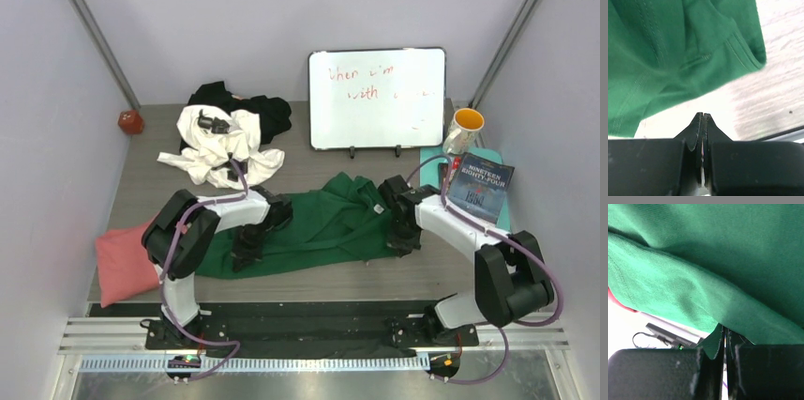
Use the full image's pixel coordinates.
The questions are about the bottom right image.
Prompt: State the lateral offset of the dark green tee at (763,265) with respect to the gripper tips.
Response: right by 2.3 cm

